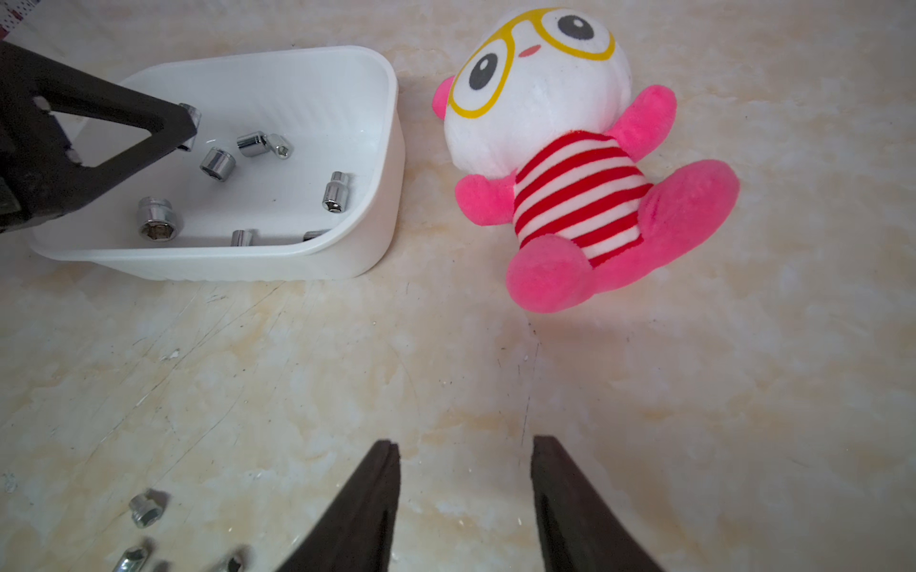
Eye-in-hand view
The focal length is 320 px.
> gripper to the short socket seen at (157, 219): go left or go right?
Pretty sure it's left.
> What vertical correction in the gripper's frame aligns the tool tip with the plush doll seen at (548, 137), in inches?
It's 2.9 in up.
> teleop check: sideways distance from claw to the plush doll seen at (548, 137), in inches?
Looks like 1.9 in to the right.
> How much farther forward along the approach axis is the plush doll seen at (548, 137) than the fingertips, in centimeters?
Roughly 13.3 cm.
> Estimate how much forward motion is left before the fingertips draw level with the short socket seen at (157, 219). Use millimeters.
188 mm forward.
